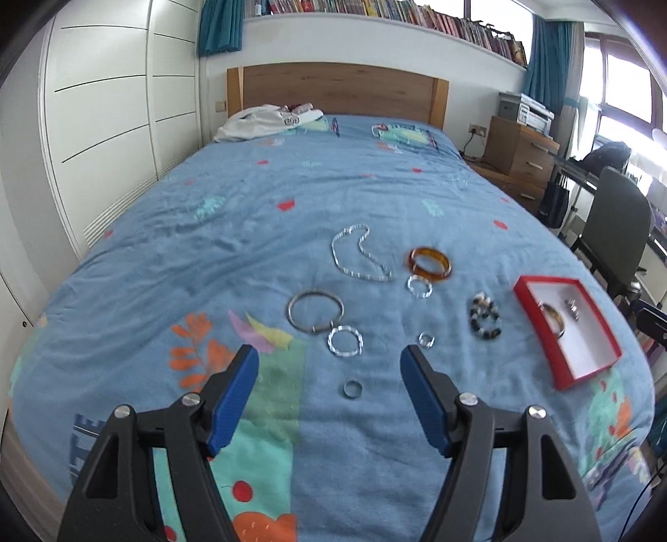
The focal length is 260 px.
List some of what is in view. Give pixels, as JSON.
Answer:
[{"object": "tiny stone ring", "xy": [426, 339]}, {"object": "small plain silver ring", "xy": [352, 389]}, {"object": "black-and-white beaded bracelet", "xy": [486, 317]}, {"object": "clear faceted bracelet", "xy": [345, 341]}, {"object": "silver chain necklace", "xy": [359, 254]}, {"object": "thin silver bangle", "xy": [316, 310]}]

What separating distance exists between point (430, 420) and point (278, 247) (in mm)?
369

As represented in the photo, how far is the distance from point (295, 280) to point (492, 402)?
30.2 cm

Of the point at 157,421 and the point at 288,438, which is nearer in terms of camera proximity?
the point at 157,421

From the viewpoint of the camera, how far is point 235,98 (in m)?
1.39

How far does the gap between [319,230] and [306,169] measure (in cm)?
38.0

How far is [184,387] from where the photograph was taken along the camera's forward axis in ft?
0.77

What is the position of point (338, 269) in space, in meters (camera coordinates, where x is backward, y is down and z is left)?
(-0.377, -0.016, -0.012)

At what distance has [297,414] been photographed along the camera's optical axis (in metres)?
0.23

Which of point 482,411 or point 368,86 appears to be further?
point 368,86

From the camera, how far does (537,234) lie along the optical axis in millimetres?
549

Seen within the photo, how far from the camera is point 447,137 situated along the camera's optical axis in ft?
4.37

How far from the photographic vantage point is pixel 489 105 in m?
1.39

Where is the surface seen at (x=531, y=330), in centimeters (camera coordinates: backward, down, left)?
(-29.1, 7.5, -30.1)

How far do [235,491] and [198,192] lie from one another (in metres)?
0.67

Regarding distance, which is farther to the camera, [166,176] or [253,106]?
[253,106]

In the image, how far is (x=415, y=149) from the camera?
116.1 centimetres

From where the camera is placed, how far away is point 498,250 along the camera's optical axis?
0.46 metres
